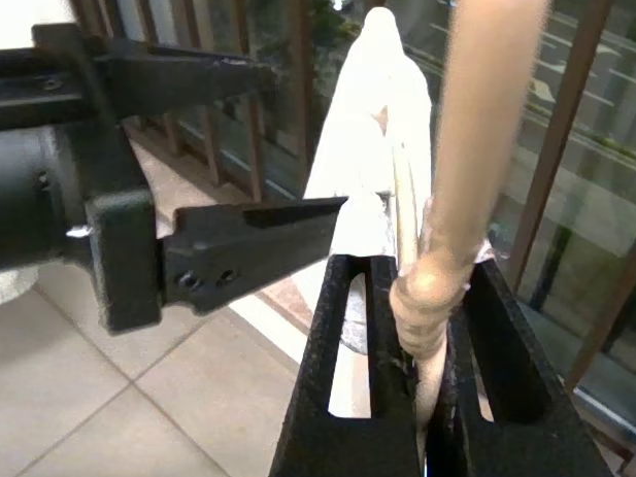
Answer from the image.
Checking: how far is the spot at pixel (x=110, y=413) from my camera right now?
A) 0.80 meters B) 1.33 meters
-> B) 1.33 meters
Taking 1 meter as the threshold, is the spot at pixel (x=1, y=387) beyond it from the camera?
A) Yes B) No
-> A) Yes
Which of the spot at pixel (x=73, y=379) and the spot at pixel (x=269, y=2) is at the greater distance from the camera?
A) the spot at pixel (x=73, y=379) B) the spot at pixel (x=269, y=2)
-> A) the spot at pixel (x=73, y=379)
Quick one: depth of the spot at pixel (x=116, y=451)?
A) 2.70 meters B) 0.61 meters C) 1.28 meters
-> C) 1.28 meters
